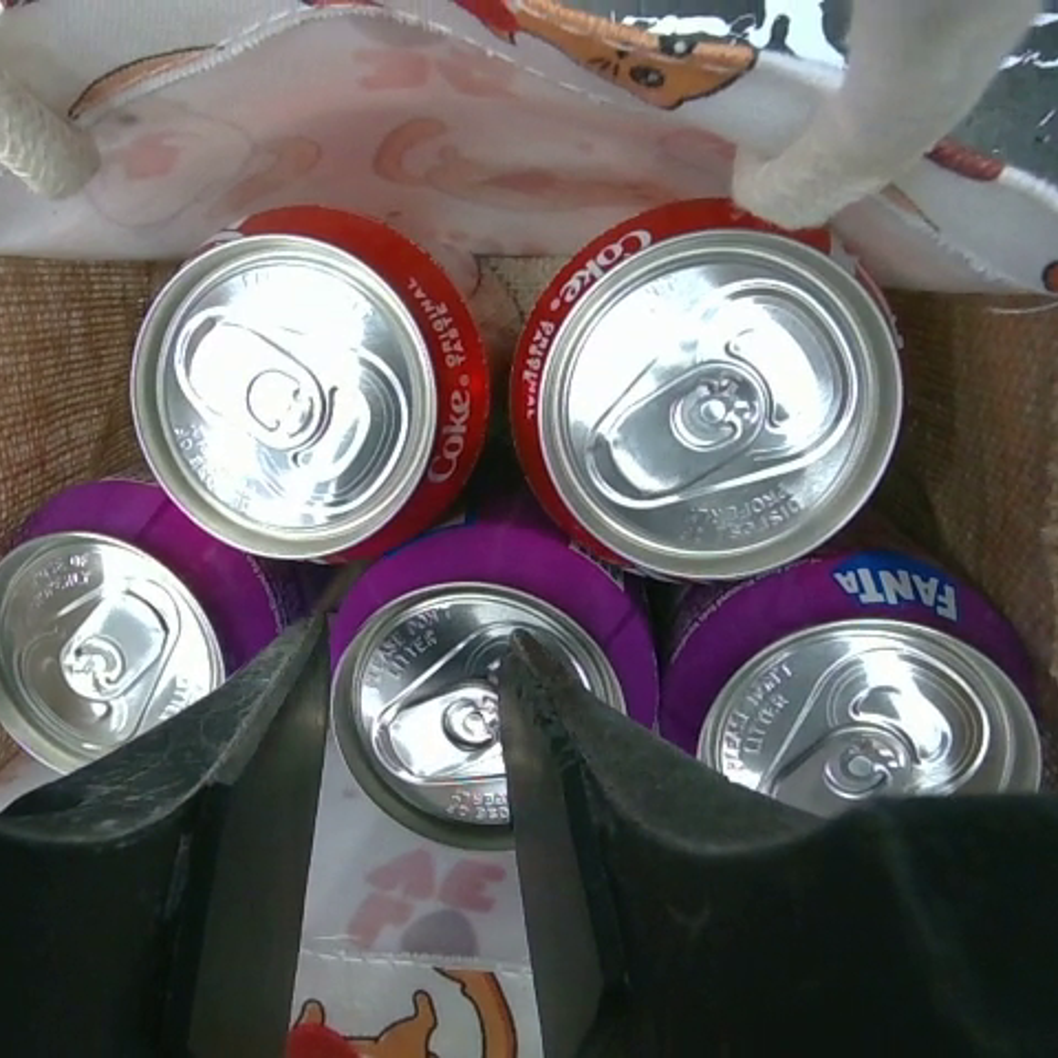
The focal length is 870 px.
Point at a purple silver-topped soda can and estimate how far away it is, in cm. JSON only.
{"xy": [424, 627], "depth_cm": 15.0}
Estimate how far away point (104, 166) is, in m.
0.144
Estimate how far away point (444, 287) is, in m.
0.149
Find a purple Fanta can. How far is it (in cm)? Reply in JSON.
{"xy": [845, 677], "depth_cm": 14.1}
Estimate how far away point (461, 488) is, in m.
0.154
